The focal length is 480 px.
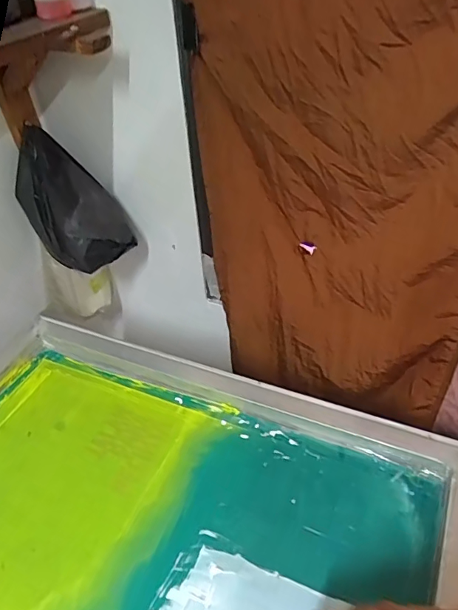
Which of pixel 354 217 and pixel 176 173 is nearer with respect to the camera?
pixel 354 217

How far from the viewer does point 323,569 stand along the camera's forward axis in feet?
1.554

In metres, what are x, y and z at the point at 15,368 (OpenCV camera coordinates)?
(-0.315, 0.095, 0.703)

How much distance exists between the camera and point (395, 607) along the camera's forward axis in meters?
0.338

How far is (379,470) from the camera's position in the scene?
1.803 feet

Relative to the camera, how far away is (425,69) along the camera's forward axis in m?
0.473

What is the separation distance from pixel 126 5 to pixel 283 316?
19.67 inches

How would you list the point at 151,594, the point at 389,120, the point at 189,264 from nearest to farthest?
the point at 151,594 < the point at 389,120 < the point at 189,264

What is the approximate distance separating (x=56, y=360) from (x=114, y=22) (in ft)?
1.603

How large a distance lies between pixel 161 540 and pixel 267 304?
1.417 ft

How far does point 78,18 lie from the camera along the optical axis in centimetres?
61.4

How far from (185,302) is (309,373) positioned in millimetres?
292

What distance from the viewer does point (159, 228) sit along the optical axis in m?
0.861

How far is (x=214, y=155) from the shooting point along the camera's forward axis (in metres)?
0.703

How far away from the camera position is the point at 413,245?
59.2 centimetres

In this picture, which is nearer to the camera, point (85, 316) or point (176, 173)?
point (176, 173)

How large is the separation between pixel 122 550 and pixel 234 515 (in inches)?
4.89

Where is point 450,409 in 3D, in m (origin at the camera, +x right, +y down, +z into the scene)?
(0.315, 0.149, 0.678)

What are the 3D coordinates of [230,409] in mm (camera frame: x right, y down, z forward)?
(1, 138, 628)

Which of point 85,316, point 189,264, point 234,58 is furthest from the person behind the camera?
point 85,316

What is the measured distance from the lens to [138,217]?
0.865 metres

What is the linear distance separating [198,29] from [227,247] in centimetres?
32.5

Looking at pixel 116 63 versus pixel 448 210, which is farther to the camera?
pixel 116 63
